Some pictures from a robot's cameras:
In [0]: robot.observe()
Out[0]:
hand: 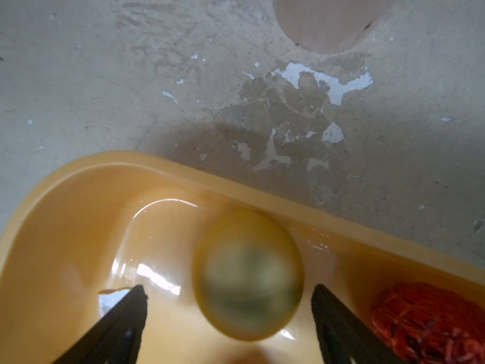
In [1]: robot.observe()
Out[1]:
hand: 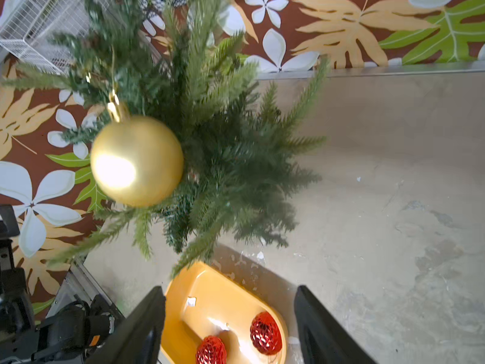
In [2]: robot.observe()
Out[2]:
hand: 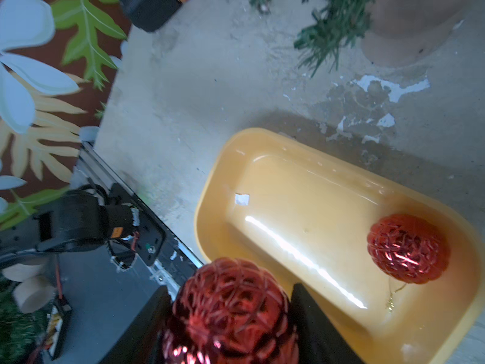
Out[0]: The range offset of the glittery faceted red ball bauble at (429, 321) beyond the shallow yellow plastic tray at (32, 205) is 0.027 m.
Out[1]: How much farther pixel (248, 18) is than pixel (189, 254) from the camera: 0.321 m.
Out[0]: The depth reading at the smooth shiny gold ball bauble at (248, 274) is 0.092 m.
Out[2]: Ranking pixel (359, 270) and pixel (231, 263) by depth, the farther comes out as pixel (359, 270).
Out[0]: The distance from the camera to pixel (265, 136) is 0.146 m.
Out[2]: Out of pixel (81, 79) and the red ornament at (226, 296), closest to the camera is the red ornament at (226, 296).
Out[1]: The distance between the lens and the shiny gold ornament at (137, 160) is 0.116 m.
